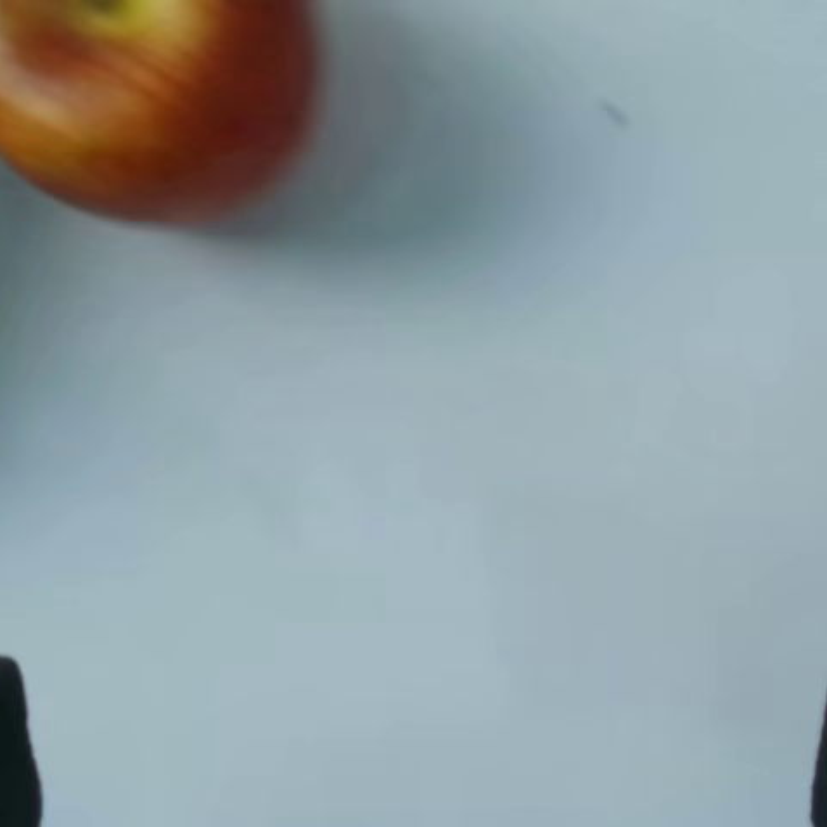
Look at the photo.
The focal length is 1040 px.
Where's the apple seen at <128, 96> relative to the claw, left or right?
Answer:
left
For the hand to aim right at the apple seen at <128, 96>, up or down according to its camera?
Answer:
up
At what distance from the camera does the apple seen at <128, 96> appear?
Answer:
8.0 inches
